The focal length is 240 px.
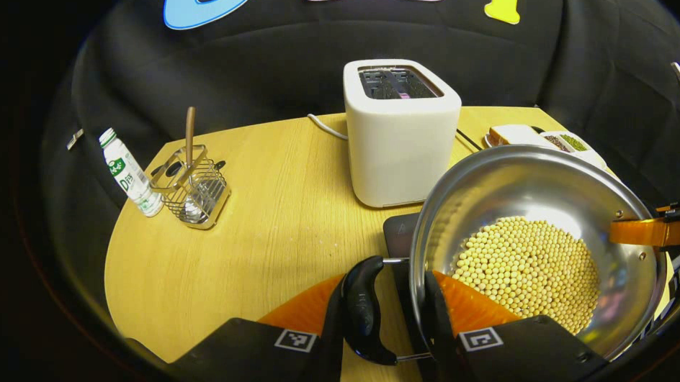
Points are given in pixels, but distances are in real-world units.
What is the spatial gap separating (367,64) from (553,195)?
0.33 m

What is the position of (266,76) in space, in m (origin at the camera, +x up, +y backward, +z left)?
(0.332, -0.531, 0.215)

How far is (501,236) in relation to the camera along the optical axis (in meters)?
0.18

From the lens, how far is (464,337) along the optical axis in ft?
0.20

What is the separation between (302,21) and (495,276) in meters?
0.66

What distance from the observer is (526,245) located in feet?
0.56

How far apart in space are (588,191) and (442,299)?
0.768 ft

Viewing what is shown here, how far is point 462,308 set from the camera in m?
0.09

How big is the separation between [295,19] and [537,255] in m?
0.68

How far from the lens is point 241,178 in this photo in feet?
1.31

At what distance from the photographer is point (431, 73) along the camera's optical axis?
25.8 cm

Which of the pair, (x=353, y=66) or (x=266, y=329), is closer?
(x=266, y=329)

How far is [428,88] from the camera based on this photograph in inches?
9.25

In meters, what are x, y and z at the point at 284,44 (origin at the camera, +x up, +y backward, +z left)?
(0.404, -0.468, 0.167)

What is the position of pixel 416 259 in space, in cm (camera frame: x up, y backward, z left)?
(-4.6, -12.7, -4.3)

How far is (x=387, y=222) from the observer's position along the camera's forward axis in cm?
22.8

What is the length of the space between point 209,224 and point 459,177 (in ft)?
1.11

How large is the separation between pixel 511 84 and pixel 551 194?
675 millimetres

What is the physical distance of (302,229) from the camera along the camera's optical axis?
30.9 cm

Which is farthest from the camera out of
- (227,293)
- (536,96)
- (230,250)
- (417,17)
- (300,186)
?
(536,96)

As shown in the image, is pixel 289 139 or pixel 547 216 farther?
pixel 289 139

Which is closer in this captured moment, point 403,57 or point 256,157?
point 256,157

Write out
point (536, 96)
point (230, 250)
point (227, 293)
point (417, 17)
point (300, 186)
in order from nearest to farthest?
point (227, 293)
point (230, 250)
point (300, 186)
point (417, 17)
point (536, 96)
